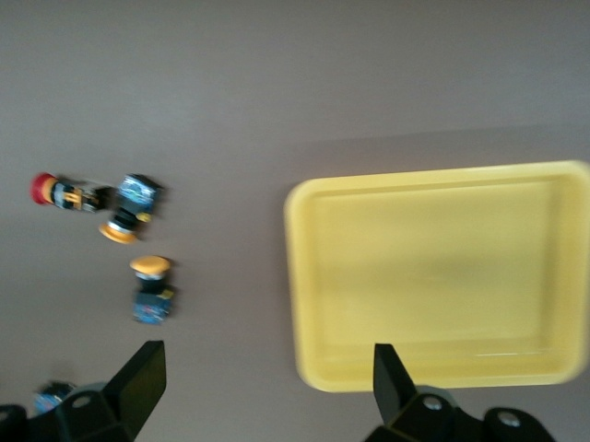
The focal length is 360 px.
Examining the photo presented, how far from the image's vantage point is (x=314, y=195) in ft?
1.33

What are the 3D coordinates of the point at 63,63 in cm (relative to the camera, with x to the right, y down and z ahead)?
(-26.9, -18.3, 40.6)

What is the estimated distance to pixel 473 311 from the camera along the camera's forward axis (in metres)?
0.43

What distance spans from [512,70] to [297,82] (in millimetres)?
231

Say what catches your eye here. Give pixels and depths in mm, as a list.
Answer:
- red cap (64, 194): 400 mm
- yellow tray (433, 276): 428 mm

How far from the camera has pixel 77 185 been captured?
40.7cm

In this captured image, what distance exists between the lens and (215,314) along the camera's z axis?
458mm

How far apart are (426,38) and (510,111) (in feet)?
0.40

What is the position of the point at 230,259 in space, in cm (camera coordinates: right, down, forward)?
(-8.3, 4.6, 44.2)

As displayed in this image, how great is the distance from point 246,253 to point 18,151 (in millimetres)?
303

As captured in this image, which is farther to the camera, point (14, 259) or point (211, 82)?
point (14, 259)

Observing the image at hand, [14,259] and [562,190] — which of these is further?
[14,259]

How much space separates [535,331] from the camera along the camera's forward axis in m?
0.43

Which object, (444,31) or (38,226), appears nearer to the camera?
(444,31)

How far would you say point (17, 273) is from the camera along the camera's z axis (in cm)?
46.2

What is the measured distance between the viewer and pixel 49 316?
1.550ft

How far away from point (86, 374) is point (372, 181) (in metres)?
0.46

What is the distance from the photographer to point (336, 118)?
0.40 metres
